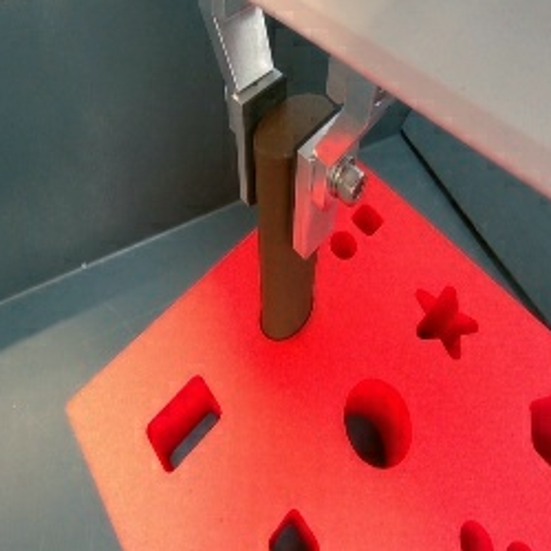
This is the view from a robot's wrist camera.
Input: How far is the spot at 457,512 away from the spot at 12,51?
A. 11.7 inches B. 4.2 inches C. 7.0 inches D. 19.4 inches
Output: A. 11.7 inches
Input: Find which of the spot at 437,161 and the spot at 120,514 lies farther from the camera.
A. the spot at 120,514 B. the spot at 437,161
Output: B. the spot at 437,161
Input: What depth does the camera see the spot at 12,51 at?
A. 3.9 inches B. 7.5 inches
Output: B. 7.5 inches
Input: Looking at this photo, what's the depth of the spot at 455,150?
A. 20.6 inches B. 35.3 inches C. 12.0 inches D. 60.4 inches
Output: C. 12.0 inches
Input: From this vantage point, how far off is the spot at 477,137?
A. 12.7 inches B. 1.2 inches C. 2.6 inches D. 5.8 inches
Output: C. 2.6 inches
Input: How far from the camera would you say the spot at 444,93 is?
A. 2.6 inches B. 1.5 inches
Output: A. 2.6 inches
